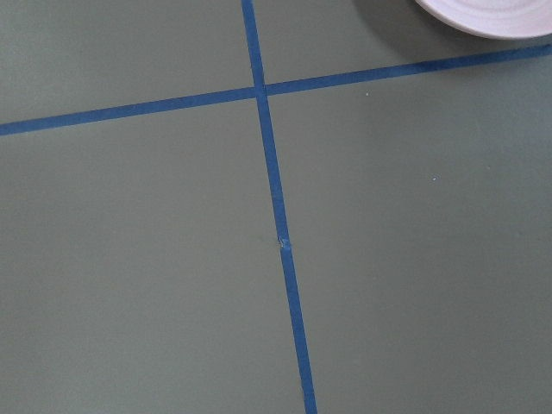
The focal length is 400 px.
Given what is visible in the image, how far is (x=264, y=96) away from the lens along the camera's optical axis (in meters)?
0.355

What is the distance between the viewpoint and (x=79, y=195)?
34.8cm

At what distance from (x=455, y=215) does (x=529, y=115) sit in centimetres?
11.3

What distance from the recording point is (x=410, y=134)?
14.07 inches

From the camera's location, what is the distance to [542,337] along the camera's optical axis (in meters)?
0.357

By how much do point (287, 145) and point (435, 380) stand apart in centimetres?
24.6

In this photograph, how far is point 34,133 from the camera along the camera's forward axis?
34.8cm

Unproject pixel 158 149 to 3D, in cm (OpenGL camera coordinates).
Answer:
(-10.3, 5.2, -35.1)

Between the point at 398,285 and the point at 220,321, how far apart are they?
6.30 inches

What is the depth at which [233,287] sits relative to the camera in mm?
351

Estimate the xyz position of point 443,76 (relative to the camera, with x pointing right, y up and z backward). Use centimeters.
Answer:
(15.0, 11.9, -35.9)

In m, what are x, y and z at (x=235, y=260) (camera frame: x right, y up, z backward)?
(-0.036, -0.044, -0.351)

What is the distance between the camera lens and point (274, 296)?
0.351m

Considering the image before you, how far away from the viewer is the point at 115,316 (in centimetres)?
34.7

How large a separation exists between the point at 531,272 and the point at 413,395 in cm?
15.2

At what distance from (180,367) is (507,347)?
0.290 meters

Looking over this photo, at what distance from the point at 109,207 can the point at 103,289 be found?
0.071 meters

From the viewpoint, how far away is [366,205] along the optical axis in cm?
35.5
